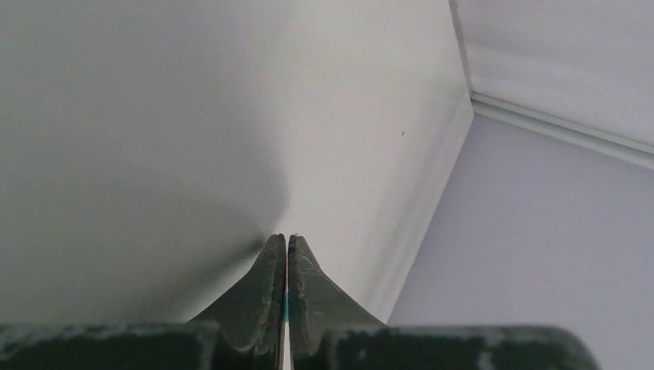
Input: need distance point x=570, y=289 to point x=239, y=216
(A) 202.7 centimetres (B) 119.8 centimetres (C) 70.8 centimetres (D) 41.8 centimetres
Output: (C) 70.8 centimetres
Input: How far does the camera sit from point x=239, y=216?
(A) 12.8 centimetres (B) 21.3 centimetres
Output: (A) 12.8 centimetres
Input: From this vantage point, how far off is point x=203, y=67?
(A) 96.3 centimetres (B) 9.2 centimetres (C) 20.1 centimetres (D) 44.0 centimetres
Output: (B) 9.2 centimetres
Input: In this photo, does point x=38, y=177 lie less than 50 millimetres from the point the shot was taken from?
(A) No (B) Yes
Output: (A) No
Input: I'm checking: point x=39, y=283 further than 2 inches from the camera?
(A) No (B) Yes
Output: (B) Yes
